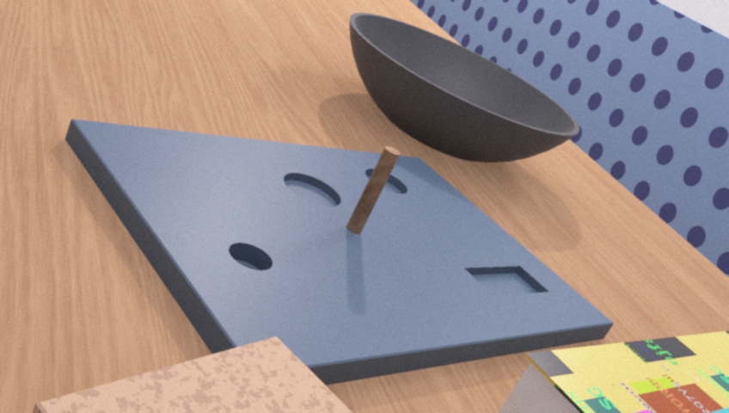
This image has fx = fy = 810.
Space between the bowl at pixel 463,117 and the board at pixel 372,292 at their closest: 27 millimetres
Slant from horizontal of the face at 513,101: 57°
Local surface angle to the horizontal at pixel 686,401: 0°
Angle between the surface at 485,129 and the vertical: 31°
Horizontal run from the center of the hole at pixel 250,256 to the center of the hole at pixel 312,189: 69 millimetres
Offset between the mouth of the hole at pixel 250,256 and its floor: 6 millimetres
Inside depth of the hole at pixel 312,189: 4 millimetres
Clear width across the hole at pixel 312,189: 24 millimetres
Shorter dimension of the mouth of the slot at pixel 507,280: 17 millimetres
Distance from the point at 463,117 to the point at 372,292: 172 millimetres
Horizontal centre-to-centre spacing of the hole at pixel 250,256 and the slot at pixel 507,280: 114 millimetres
